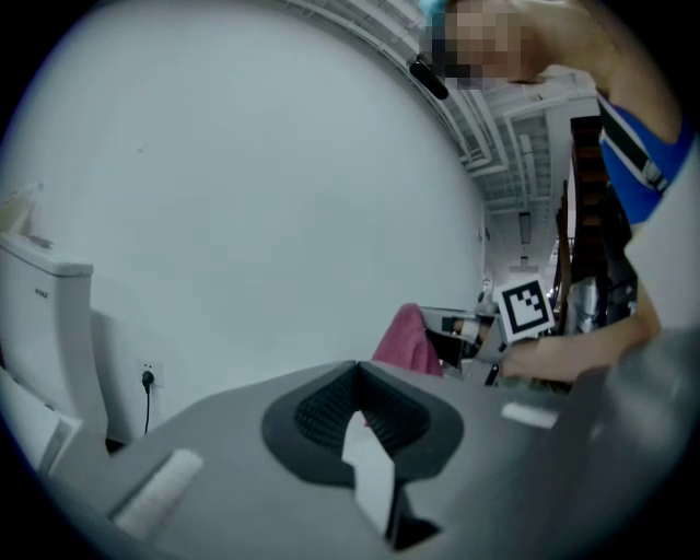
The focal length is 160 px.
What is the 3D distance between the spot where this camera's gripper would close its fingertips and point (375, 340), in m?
0.671

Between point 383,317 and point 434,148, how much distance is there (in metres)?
1.454

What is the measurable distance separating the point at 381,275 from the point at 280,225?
462 millimetres

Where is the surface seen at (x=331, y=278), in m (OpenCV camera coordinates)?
(-0.081, 0.002, 0.590)

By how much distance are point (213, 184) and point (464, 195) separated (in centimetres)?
204.7

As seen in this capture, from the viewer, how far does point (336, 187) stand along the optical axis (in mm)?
587

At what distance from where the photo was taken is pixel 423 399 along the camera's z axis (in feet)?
0.189

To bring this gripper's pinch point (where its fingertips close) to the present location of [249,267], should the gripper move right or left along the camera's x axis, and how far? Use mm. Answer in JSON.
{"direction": "left", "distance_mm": 311}

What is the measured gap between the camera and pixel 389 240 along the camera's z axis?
0.765 m

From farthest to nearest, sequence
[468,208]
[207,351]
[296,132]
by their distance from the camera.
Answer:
[468,208] > [296,132] > [207,351]

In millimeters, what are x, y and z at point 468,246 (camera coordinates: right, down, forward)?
(1182, -323, 1495)

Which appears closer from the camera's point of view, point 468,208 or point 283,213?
point 283,213

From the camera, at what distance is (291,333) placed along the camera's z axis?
1.666 ft

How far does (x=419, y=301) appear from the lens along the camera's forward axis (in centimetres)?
93.3

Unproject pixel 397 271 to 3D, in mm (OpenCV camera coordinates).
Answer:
(214, -30, 804)

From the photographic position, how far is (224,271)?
1.281ft

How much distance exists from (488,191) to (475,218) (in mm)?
1060

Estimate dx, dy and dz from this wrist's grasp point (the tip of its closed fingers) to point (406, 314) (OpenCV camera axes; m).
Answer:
(0.070, 0.002, 0.128)

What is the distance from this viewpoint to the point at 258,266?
446 mm

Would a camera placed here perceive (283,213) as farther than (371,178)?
No

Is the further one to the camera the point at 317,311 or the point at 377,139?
the point at 377,139

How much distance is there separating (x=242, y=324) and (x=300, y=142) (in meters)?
0.651

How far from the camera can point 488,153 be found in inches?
50.61

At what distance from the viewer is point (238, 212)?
1.321ft

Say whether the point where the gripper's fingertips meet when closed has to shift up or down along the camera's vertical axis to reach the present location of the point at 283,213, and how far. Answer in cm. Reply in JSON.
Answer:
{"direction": "up", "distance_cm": 25.7}

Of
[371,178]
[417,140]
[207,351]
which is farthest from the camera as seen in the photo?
[417,140]

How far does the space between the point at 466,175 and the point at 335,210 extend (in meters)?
2.032
